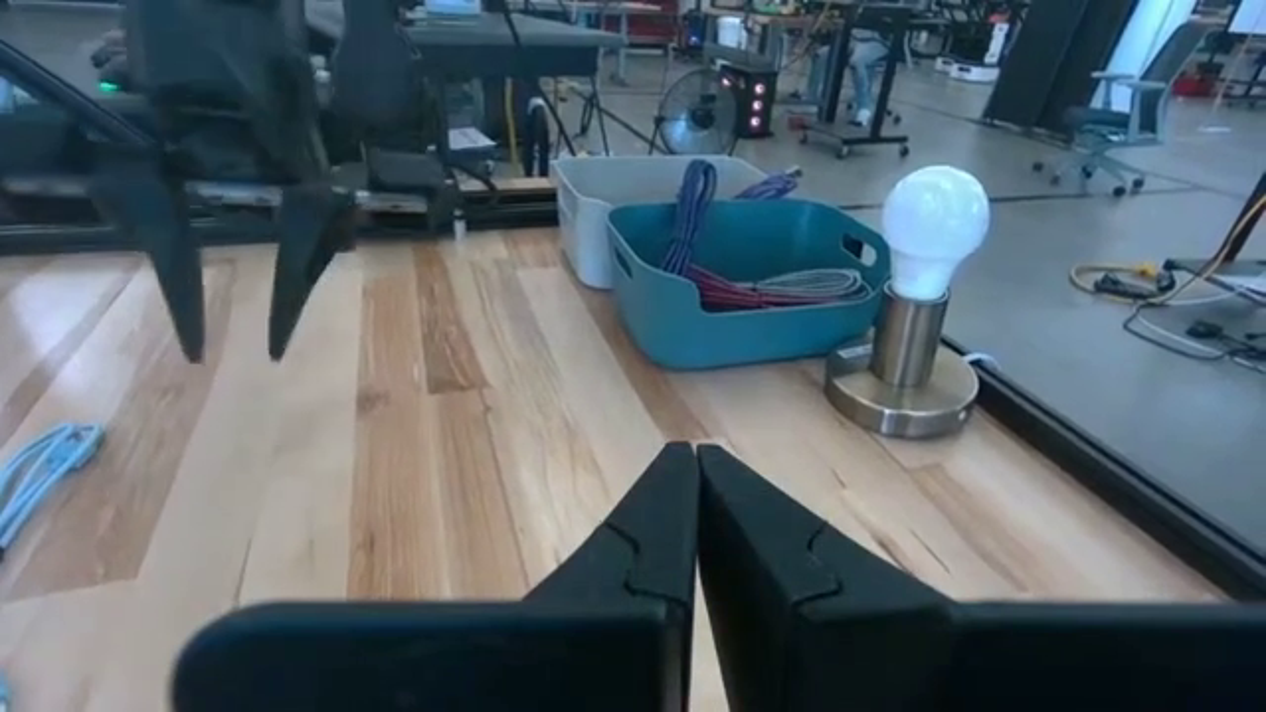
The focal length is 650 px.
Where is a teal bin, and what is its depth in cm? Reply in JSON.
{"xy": [766, 238], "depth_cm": 55.5}
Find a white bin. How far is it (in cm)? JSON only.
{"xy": [604, 180], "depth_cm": 63.4}
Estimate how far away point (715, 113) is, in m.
3.589
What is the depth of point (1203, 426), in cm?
201.9
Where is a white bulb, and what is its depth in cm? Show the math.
Location: (938, 200)
Endpoints: (936, 167), (936, 299)
Span in the image = 299 - 167 = 132 px
Real span ≈ 7.6 cm
Distance = focal length × real span / span in the image = 650 × 7.6 / 132 = 37.4 cm
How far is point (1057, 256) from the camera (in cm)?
323.2
